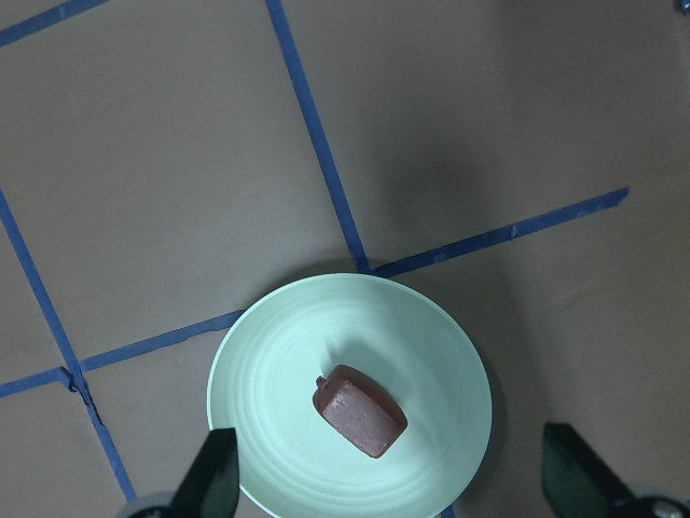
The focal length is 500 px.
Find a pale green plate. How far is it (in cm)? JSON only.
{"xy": [372, 324], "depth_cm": 35.8}
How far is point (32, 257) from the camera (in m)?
0.376
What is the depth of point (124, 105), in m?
0.351
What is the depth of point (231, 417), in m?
0.367
